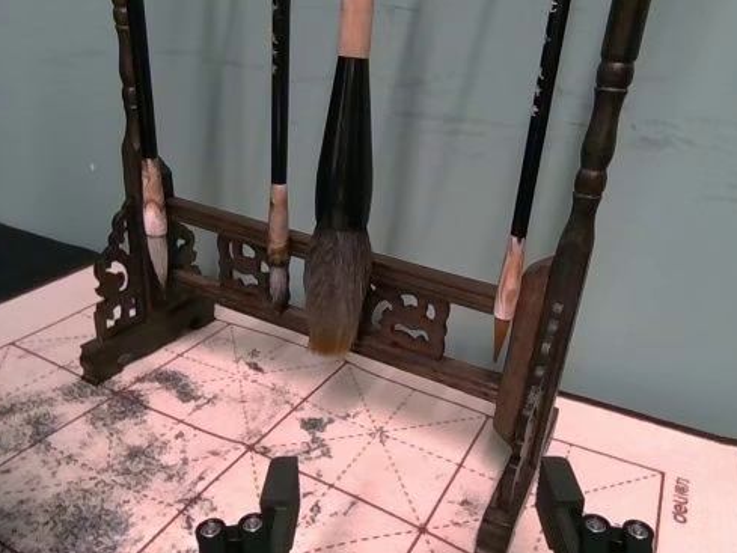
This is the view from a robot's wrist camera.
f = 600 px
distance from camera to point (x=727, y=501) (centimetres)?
29.3

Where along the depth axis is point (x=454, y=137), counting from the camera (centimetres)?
36.9

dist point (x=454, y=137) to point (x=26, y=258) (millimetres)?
386

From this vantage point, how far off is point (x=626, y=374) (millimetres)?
367

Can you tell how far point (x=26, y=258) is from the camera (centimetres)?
52.1

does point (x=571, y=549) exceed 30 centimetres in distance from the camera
No.

